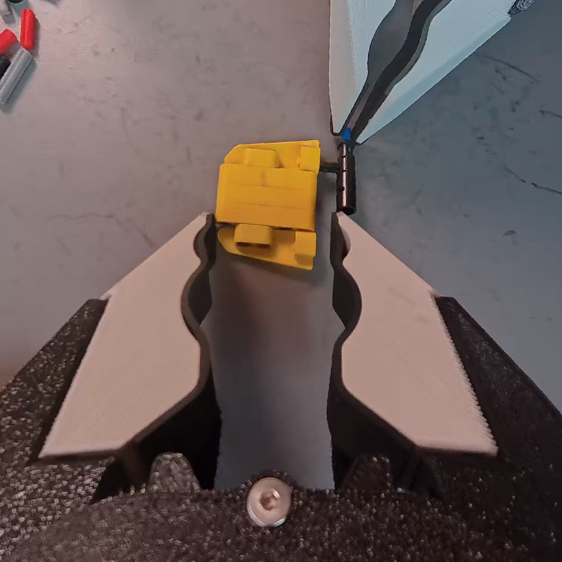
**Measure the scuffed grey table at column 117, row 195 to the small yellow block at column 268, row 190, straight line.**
Around 0.060 m, point to point.

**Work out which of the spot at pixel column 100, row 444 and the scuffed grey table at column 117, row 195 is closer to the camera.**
It's the spot at pixel column 100, row 444.

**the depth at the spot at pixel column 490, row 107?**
Around 0.175 m.

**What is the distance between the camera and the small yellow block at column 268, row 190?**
The depth is 0.148 m.

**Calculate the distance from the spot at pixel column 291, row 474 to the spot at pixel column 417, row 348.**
The distance is about 0.093 m.

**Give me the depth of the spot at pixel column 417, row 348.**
0.082 m from the camera.

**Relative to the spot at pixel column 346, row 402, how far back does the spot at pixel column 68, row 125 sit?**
0.077 m behind.

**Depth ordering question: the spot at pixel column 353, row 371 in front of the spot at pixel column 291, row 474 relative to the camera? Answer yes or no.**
Yes

